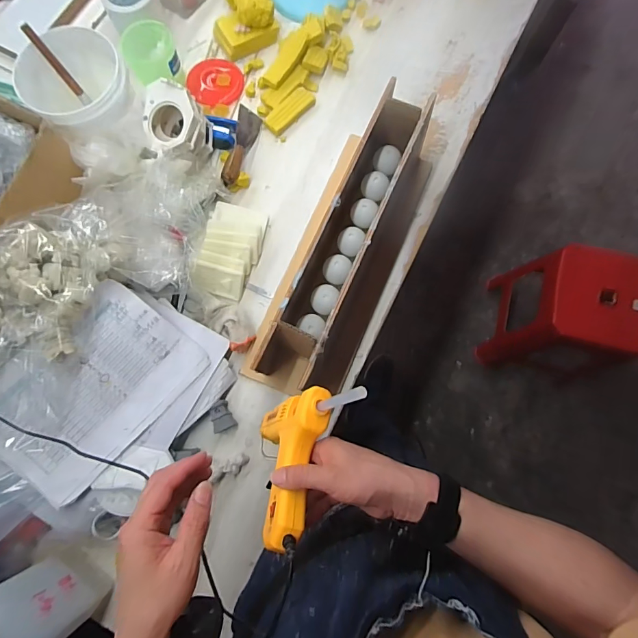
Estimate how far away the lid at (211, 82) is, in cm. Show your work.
Edge pixels: (185, 82), (244, 82)
True size ≈ 12.4 cm
Size in the image = 244 − 185 = 59 px
Focal length ≈ 390 px
Depth = focal length × true size / size in the image = 390 × 12.4 / 59 = 82.0 cm
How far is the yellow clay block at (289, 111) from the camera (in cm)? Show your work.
Edge pixels: (268, 130), (311, 91)
True size ≈ 11.9 cm
Size in the image = √((311 − 268)² + (130 − 91)²) = 58 px
Depth = focal length × true size / size in the image = 390 × 11.9 / 58 = 80.0 cm
